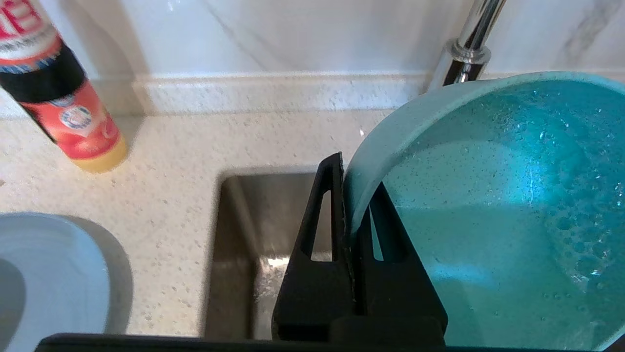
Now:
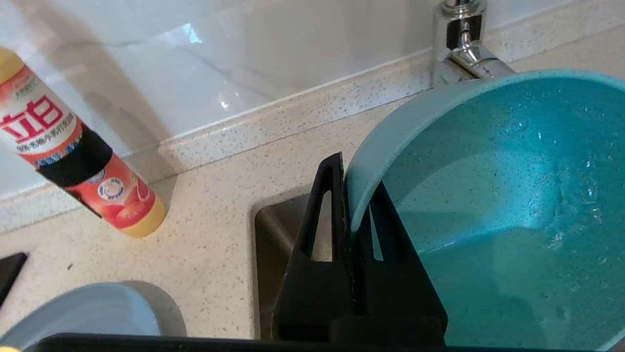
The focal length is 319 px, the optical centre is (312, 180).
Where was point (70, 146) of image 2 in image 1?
[44, 62]
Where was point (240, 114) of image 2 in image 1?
[230, 75]
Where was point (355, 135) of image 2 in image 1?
[337, 131]
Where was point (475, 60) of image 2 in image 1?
hidden
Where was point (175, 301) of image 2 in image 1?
[125, 250]
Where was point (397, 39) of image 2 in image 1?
[402, 55]
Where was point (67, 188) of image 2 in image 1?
[24, 104]
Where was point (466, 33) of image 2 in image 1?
[465, 74]
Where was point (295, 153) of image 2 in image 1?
[275, 130]
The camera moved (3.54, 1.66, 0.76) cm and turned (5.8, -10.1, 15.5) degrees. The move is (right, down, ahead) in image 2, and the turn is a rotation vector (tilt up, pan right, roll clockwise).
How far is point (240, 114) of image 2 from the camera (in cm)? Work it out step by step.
Same point in image 1: (230, 75)
Lens distortion: small
Corrected for the turn = (230, 75) rotated by (-5.8, 10.1, -15.5) degrees = (269, 129)
Disparity in x = 269 - 240 = 29 px
Pixels from centre = 269 - 312 = -43 px
Depth = (focal length * move right - pixels from centre * move ahead) / disparity = (319 * 3.54 - (-43) * 0.76) / 29 = (1129.26 - (-32.68)) / 29 = 1161.94 / 29 = 40.1 cm
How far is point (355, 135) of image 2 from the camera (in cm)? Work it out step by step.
Same point in image 1: (337, 131)
Lens distortion: small
Corrected for the turn = (337, 131) rotated by (-5.8, 10.1, -15.5) degrees = (384, 150)
Disparity in x = 384 - 355 = 29 px
Pixels from centre = 384 - 312 = 72 px
Depth = (focal length * move right - pixels from centre * move ahead) / disparity = (319 * 3.54 - 72 * 0.76) / 29 = (1129.26 - 54.72) / 29 = 1074.54 / 29 = 37.1 cm
